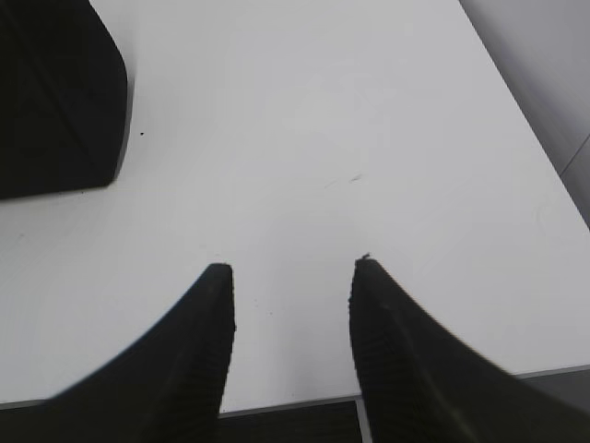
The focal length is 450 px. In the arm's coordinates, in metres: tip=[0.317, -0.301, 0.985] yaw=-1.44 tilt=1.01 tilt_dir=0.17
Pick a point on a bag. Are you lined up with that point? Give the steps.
Bag: pixel (55, 102)
Spot straight below the gripper: (306, 419)
Offset right in the picture ≈ -0.151 m
Offset up in the picture ≈ 0.169 m
Picture right, in the arm's axes = (cos(yaw), sin(yaw)) = (cos(-1.44), sin(-1.44)) = (0.130, -0.991)
Picture up, in the arm's axes = (-sin(yaw), cos(yaw)) = (0.991, 0.130)
Move = offset right × picture right + offset up × picture up = -0.151 × (0.130, -0.991) + 0.169 × (0.991, 0.130) = (0.148, 0.172) m
Goal = tip + move = (0.317, -0.301) + (0.148, 0.172) = (0.465, -0.129) m
Length of the move = √(0.148² + 0.172²) = 0.227 m
Lined up (within 0.02 m)? 0.227 ≥ 0.02, so no
